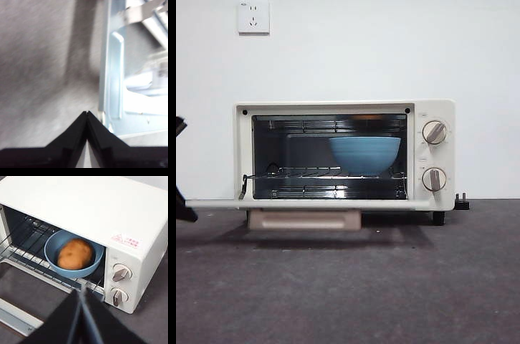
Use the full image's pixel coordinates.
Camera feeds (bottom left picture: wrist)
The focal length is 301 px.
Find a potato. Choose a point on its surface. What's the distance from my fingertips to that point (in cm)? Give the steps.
Where the fingertips would meet: at (83, 295), depth: about 13.4 cm
Potato: at (75, 253), depth: about 59.2 cm
Ahead = object depth - fingertip depth = 59.2 - 13.4 = 45.8 cm
Right of the fingertips: about -1.6 cm
Down from the fingertips: about 0.6 cm
Distance = sqrt(ahead^2 + right^2 + down^2) = sqrt(45.8^2 + (-1.6)^2 + 0.6^2) = 45.8 cm
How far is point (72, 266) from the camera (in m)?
0.587
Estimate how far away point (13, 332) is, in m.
0.631
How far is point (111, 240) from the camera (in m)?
0.535
